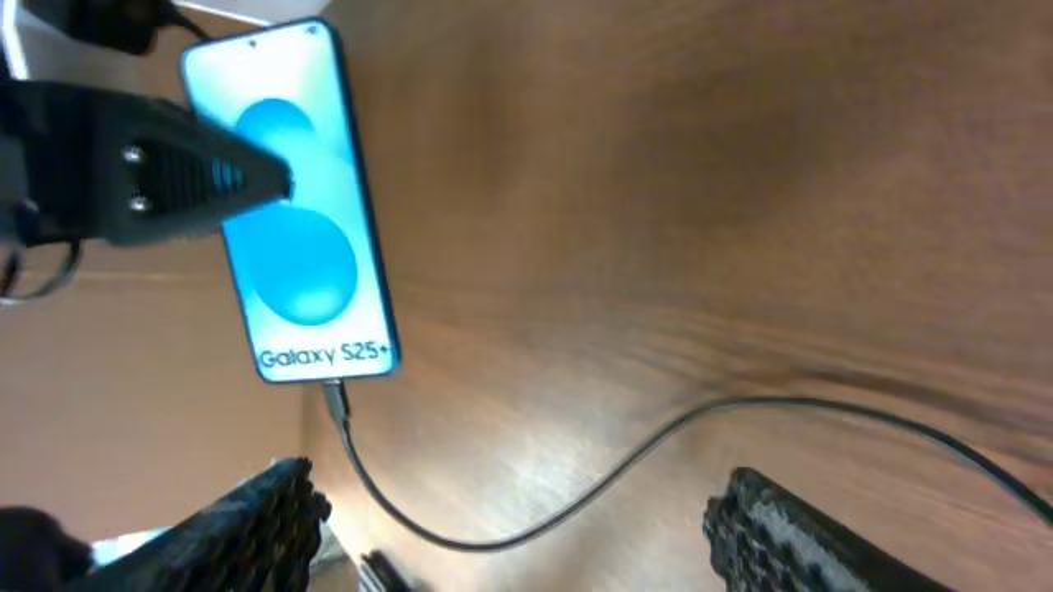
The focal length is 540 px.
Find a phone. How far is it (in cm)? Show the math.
Pixel: (265, 83)
Opposite edges: (256, 32), (323, 379)
Size in pixels = sqrt((323 - 256)^2 + (379 - 32)^2) = 353 px
Real size: about 15.7 cm
Distance = focal length * real size / size in pixels = 540 * 15.7 / 353 = 24.0 cm
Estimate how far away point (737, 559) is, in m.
0.089
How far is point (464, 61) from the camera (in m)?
0.478
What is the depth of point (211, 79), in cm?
23.2
